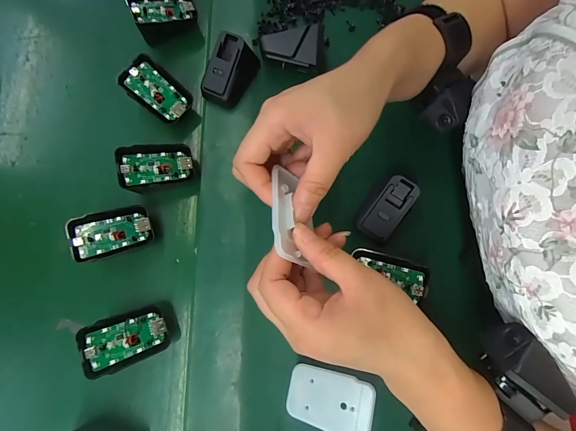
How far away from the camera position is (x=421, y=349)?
17.3 cm

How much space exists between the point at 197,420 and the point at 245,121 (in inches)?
11.53

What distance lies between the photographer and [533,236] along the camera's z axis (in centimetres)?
17.4

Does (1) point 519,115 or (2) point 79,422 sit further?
(2) point 79,422

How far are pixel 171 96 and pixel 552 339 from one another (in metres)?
0.363

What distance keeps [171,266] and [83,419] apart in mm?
159

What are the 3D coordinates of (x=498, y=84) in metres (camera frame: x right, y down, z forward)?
(0.139, -0.086, 0.209)

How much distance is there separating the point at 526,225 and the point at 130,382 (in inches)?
13.49

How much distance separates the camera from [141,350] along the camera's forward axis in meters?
0.282

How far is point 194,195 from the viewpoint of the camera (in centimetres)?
33.8

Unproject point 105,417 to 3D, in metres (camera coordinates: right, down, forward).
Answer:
(-0.170, 0.188, 0.295)

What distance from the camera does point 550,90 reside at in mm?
170

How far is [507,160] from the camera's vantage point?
0.615 feet

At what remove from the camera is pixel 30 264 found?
33.6 cm

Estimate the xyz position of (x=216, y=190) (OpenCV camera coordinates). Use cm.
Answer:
(-7.5, -2.6, 33.5)

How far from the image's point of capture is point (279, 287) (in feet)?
0.602

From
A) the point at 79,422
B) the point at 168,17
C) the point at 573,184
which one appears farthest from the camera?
the point at 168,17

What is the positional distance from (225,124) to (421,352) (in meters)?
0.279

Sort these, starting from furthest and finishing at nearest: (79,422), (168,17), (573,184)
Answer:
(168,17) > (79,422) > (573,184)

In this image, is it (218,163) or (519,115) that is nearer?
(519,115)

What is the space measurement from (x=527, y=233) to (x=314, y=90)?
0.480ft

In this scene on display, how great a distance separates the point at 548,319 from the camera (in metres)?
0.166

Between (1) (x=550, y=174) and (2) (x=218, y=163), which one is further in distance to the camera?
(2) (x=218, y=163)
